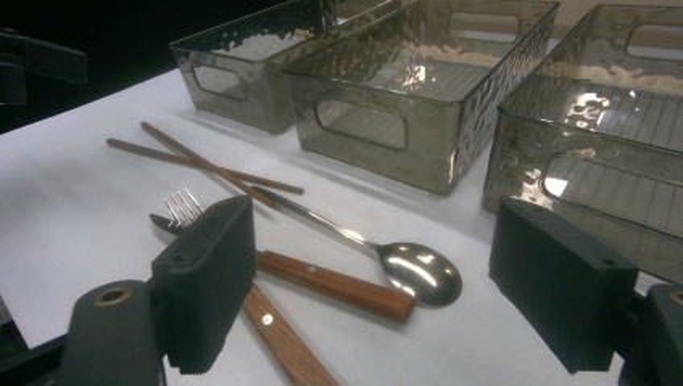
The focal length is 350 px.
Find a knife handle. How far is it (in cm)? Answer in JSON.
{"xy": [305, 369], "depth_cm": 16.5}
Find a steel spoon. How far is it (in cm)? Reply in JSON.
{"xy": [421, 271], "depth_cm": 21.1}
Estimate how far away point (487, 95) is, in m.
0.25
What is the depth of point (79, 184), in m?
0.33
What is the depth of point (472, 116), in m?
0.24
